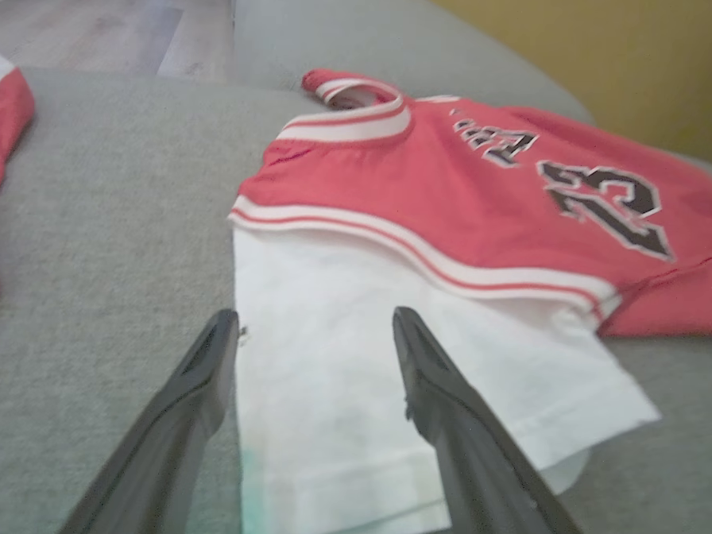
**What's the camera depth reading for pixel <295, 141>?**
Approximately 0.212 meters.

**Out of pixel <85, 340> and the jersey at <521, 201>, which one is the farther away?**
The jersey at <521, 201>.

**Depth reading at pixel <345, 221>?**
Approximately 0.171 meters.

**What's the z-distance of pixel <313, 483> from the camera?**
Approximately 0.104 meters.

